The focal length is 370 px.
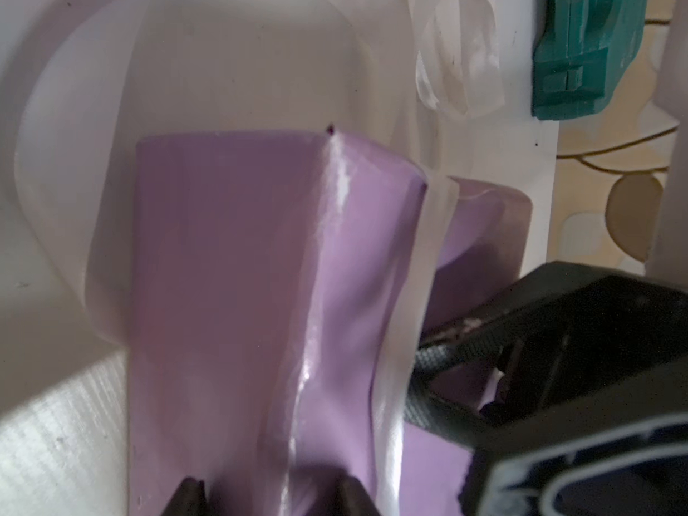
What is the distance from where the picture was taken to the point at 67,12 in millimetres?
92

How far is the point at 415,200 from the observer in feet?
0.320

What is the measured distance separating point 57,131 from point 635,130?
2.046 ft

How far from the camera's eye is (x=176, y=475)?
0.320 feet

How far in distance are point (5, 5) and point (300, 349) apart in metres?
0.106

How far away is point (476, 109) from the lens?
12.38 inches

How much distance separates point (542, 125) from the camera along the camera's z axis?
1.492 ft

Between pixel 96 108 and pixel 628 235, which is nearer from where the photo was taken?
pixel 96 108

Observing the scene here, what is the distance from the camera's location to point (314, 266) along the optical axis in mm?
74

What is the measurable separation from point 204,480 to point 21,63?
0.367ft

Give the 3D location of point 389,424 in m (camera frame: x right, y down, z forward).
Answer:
(0.012, 0.042, 0.102)

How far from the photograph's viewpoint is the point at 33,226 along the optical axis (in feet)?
0.292

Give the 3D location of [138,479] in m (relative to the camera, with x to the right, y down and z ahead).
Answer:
(-0.071, 0.072, 0.113)

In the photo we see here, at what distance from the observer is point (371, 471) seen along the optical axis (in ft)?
0.322

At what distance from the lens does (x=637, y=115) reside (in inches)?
21.08

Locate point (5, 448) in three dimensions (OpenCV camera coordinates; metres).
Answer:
(-0.097, 0.051, 0.087)

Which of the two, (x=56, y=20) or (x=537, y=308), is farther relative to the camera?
(x=537, y=308)

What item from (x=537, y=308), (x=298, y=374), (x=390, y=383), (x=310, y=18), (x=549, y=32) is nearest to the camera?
(x=298, y=374)

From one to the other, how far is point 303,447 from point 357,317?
0.029 metres

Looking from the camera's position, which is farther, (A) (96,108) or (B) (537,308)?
(B) (537,308)

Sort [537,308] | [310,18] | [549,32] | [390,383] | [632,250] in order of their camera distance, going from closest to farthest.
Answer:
1. [390,383]
2. [537,308]
3. [310,18]
4. [549,32]
5. [632,250]

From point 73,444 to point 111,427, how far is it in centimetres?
1.2

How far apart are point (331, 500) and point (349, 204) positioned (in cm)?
6.4
